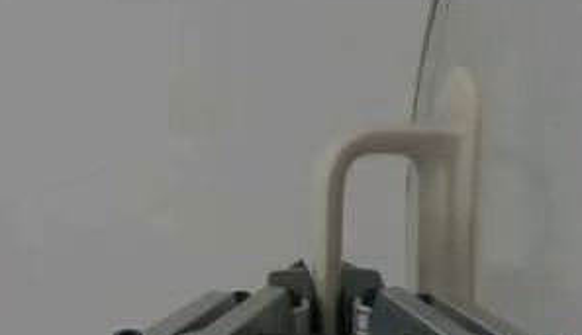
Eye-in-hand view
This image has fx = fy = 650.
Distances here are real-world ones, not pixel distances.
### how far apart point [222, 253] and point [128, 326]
around 0.104 meters

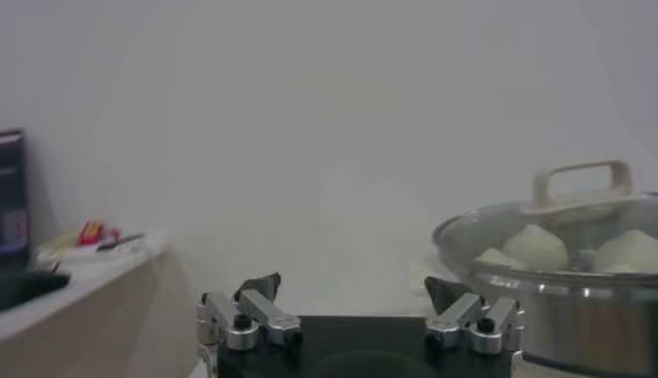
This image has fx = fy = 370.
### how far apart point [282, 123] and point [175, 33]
around 0.256 meters

